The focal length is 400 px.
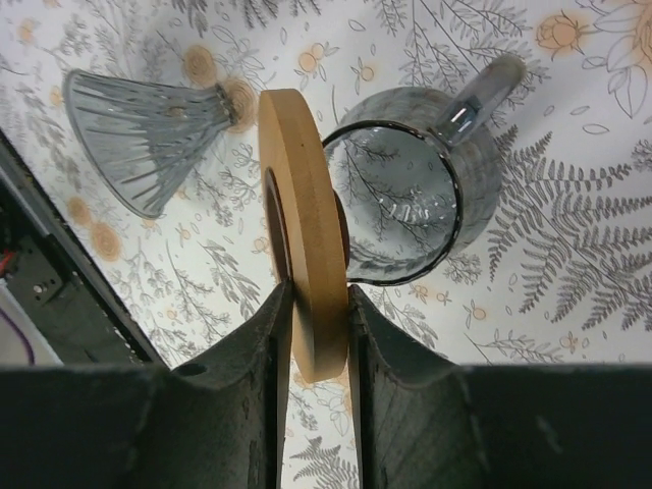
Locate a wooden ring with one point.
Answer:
[296, 204]

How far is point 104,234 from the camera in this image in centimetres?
38.7

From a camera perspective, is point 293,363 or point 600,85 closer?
point 600,85

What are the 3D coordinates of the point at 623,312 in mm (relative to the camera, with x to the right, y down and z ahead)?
(183, 41, 241)

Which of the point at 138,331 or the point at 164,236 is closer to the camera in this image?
the point at 164,236

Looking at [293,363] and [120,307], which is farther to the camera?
[120,307]

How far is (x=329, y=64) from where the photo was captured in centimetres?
26.1

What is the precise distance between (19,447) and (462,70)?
0.258 metres

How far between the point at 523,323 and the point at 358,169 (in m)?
0.152

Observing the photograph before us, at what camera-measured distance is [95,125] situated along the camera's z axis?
0.771 ft

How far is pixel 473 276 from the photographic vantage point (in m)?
0.269

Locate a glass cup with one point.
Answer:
(479, 173)

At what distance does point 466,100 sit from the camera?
183mm

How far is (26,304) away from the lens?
457mm

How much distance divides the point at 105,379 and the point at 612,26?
10.59 inches

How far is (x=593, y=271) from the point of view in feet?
0.790

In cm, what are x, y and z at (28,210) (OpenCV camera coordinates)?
(-31.3, -3.8, 41.7)

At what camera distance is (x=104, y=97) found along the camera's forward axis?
243 millimetres

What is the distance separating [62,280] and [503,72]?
1.457ft
